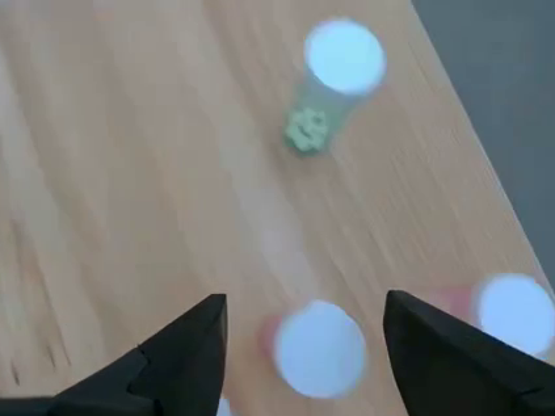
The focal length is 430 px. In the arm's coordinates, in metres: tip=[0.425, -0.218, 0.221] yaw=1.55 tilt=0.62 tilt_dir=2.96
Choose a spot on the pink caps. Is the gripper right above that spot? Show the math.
Pink caps: pixel (320, 348)
Where the gripper would land: (297, 315)
Gap right in the picture ≈ 0.006 m
Gap up in the picture ≈ -0.009 m
Picture right, in the arm's axes = (cos(yaw), sin(yaw)) = (cos(1.55), sin(1.55)) = (0.021, 1.000)
Picture up, in the arm's axes = (-sin(yaw), cos(yaw)) = (-1.000, 0.021)
Move = gap right · picture right + gap up · picture up = 0.006 · (0.021, 1.000) + (-0.009) · (-1.000, 0.021) = (0.009, 0.006) m
Target = tip + move = (0.425, -0.218) + (0.009, 0.006) = (0.434, -0.212) m
Distance to move = √(0.009² + 0.006²) = 0.011 m
Lined up (within 0.02 m)? 0.011 < 0.02, so yes
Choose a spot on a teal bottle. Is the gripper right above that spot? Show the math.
Teal bottle: pixel (329, 80)
Where the gripper would land: (297, 315)
Gap right in the picture ≈ 0.010 m
Gap up in the picture ≈ 0.076 m
Picture right, in the arm's axes = (cos(yaw), sin(yaw)) = (cos(1.55), sin(1.55)) = (0.021, 1.000)
Picture up, in the arm's axes = (-sin(yaw), cos(yaw)) = (-1.000, 0.021)
Move = gap right · picture right + gap up · picture up = 0.010 · (0.021, 1.000) + 0.076 · (-1.000, 0.021) = (-0.076, 0.012) m
Target = tip + move = (0.425, -0.218) + (-0.076, 0.012) = (0.349, -0.206) m
Distance to move = √((-0.076)² + 0.012²) = 0.077 m
Lined up (within 0.02 m)? 0.077 ≥ 0.02, so no
